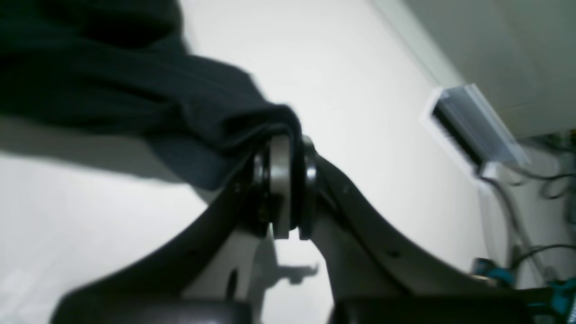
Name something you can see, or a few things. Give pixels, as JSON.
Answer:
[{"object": "clear-fronted box-like fixture", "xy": [477, 126]}]

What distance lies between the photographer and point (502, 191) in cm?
52.6

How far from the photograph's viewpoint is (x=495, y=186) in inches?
20.42

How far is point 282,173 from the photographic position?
0.299 ft

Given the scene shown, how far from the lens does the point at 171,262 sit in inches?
2.08
